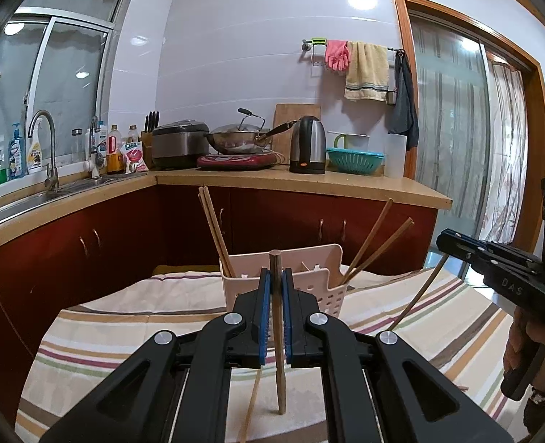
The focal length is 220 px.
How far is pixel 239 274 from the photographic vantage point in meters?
0.31

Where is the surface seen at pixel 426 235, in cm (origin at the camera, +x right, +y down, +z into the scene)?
(52.8, 5.0, 63.5)

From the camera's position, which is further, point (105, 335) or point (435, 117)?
point (435, 117)

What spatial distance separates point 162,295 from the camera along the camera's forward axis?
1.412 ft

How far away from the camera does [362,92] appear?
3.020 feet

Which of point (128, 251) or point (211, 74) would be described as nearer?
point (128, 251)

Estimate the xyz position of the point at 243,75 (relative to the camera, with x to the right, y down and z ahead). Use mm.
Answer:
(-181, -889, 1143)

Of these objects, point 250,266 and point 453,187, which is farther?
point 453,187

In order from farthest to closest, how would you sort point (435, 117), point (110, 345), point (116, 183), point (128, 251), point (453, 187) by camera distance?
1. point (453, 187)
2. point (435, 117)
3. point (128, 251)
4. point (116, 183)
5. point (110, 345)

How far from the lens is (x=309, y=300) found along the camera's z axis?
0.09 metres

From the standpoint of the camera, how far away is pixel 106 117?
0.98m

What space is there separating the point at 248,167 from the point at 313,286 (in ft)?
2.23

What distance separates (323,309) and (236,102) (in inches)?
50.17

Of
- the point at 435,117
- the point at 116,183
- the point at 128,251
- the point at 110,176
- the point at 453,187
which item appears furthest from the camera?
the point at 453,187

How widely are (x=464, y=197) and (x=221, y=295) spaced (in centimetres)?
174.5

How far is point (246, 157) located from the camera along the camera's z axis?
0.88 m

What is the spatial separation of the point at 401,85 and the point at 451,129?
654 mm

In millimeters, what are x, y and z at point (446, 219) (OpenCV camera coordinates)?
(1298, -15, 1297)

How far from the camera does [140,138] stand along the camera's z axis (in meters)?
1.04

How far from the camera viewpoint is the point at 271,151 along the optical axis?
106.8cm

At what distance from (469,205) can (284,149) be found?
1.45 metres

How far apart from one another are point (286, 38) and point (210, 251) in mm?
1264

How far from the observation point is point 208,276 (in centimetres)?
52.3
